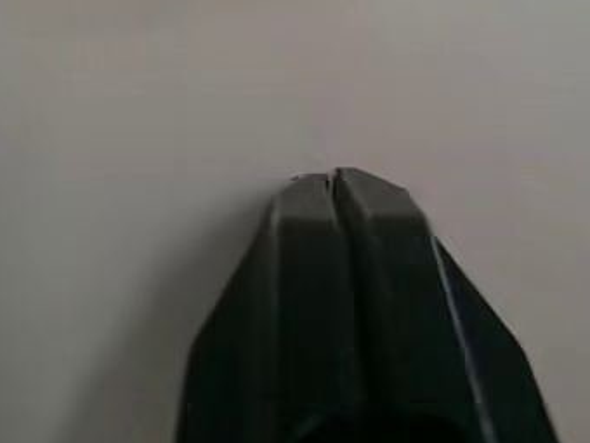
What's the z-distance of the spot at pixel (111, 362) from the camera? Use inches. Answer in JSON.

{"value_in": 3.4}

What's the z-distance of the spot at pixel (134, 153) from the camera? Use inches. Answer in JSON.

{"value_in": 3.7}

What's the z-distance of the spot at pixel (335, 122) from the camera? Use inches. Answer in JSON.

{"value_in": 4.2}

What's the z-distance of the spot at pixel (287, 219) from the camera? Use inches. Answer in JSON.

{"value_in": 2.9}

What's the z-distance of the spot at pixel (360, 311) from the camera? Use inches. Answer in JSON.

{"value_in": 2.6}

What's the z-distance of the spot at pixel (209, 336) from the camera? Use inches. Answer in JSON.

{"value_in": 2.6}

